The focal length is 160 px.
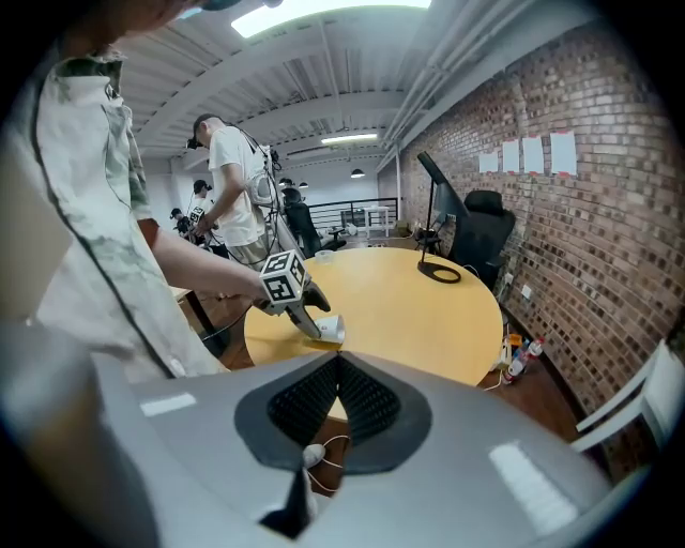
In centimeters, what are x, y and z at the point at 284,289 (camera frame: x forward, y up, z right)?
(28.3, -3.1, -10.6)

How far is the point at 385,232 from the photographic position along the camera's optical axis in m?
3.902

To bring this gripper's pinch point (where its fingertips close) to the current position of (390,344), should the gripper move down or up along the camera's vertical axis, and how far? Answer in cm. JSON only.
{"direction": "down", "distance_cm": 12.7}

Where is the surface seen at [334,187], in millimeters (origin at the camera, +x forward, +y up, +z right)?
(4833, 2700, -257)

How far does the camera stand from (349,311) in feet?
1.675

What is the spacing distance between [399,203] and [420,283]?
4.308 meters

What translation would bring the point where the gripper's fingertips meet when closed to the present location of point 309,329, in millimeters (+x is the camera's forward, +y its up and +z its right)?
(229, -70, -63)

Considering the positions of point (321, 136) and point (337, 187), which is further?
point (337, 187)

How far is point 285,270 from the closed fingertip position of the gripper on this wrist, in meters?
0.193

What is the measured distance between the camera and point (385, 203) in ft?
15.434

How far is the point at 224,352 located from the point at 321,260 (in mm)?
1277

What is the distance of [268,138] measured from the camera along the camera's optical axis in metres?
3.105

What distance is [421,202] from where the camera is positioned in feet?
9.836

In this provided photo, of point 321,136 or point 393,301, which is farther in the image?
point 321,136

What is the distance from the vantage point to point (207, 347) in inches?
48.16

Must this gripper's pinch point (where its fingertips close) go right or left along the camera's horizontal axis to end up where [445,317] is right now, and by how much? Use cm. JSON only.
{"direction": "right", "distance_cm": 31.7}

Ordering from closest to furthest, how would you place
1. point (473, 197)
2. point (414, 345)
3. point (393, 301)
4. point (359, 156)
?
point (414, 345)
point (393, 301)
point (473, 197)
point (359, 156)

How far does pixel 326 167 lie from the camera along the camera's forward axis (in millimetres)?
4598

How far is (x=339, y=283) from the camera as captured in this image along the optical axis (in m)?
0.688

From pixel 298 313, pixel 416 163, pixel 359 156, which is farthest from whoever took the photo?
pixel 359 156

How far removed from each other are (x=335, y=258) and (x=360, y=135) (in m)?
3.163

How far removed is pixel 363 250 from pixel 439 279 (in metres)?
0.526

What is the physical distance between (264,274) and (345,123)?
4373 millimetres

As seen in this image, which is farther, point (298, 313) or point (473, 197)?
point (473, 197)

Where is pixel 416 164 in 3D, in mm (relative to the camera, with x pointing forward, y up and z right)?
(2800, 2220, 1528)

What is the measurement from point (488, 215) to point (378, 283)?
1122 millimetres

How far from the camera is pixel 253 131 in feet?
7.441
